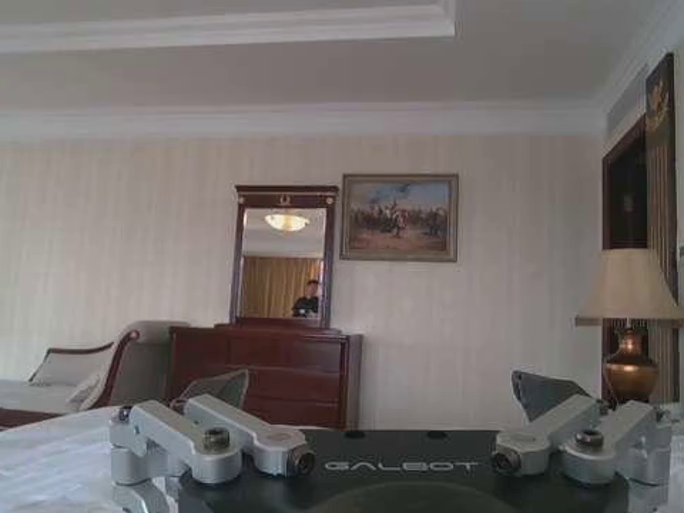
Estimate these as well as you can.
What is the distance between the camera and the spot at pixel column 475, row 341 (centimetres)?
365.4 cm
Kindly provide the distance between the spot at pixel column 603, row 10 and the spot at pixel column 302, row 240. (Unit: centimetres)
226.6 cm
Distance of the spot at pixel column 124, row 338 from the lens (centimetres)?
331.1 cm
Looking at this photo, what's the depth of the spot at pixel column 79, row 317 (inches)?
164.9 in
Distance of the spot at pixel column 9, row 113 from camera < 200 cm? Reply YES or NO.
NO
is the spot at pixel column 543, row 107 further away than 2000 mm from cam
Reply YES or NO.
YES
